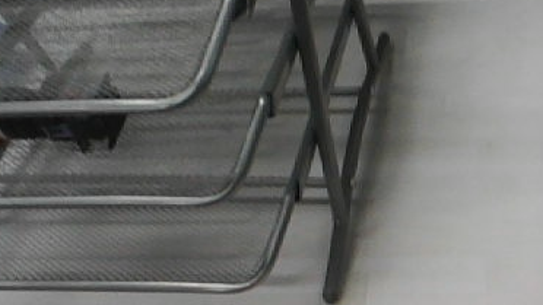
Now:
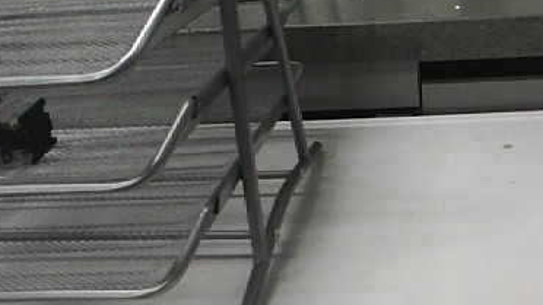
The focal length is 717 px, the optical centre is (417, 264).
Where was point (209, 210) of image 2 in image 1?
[291, 199]
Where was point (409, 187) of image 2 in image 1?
[486, 101]
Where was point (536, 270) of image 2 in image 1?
out of view
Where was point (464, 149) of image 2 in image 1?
out of view
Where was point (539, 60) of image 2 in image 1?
out of view
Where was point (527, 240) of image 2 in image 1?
out of view
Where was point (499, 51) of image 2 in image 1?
out of view
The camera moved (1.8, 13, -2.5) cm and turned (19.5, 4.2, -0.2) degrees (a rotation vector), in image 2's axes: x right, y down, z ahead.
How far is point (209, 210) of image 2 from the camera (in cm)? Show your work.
In image 1: (291, 199)
Lens distortion: small
With the camera's turn undone = (291, 199) rotated by (-19.5, -4.2, 0.2) degrees = (231, 448)
Disparity in y = 448 − 210 = 238 px
Pixels from centre = 448 − 264 = 184 px
Depth = (focal length × move down − pixels from centre × move ahead) ÷ disparity = (717 × 13 − 184 × (-2.5)) ÷ 238 = (9321 − (-460)) ÷ 238 = 9781 ÷ 238 = 41.1 cm
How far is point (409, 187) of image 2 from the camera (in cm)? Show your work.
In image 1: (486, 101)
Lens distortion: small
With the camera's turn undone = (486, 101) rotated by (-19.5, -4.2, 0.2) degrees = (432, 349)
Disparity in y = 349 − 187 = 162 px
Pixels from centre = 349 − 264 = 85 px
Depth = (focal length × move down − pixels from centre × move ahead) ÷ disparity = (717 × 13 − 85 × (-2.5)) ÷ 162 = (9321 − (-212.5)) ÷ 162 = 9533.5 ÷ 162 = 58.8 cm
